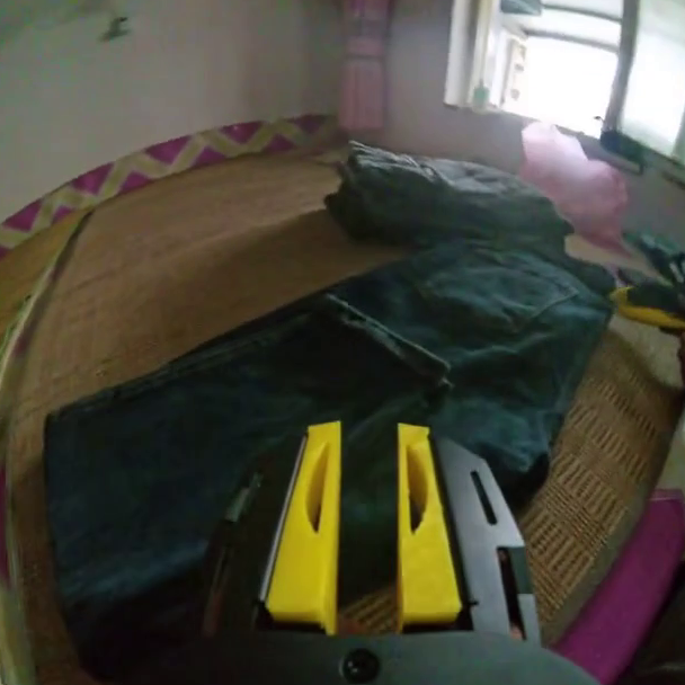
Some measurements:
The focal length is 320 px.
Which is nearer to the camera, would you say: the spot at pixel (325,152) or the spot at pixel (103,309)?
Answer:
The spot at pixel (103,309)
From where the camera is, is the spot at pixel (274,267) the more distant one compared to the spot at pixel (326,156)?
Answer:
No
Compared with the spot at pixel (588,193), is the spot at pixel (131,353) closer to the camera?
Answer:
Yes
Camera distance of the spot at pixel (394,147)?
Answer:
160.4 cm
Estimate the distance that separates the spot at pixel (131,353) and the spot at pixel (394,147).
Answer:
171.9 cm
